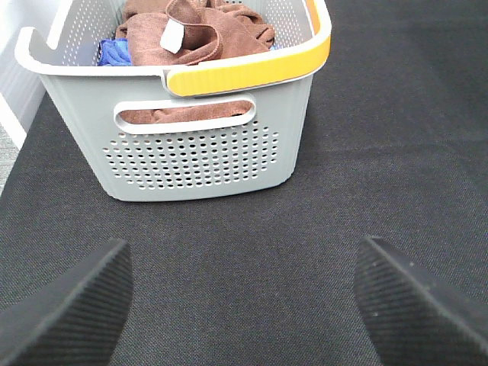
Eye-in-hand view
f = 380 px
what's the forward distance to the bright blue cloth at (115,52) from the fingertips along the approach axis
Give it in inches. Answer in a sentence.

Along the gripper's pointing direction, the bright blue cloth at (115,52) lies ahead of the fingertips by 16.3 in.

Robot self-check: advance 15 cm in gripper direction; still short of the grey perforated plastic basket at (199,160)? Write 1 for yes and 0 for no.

1

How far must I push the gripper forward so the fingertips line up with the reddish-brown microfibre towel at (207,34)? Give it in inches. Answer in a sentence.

The forward offset of the reddish-brown microfibre towel at (207,34) from the gripper's fingertips along the approach axis is 14.5 in.

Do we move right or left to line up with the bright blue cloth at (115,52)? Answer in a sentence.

The bright blue cloth at (115,52) is positioned to the gripper's left.

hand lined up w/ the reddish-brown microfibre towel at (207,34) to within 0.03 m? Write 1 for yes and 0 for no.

0

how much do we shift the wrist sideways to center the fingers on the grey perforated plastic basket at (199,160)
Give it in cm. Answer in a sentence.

Seen from the wrist camera, the grey perforated plastic basket at (199,160) is offset from the fingertips by 3.9 cm to the left.

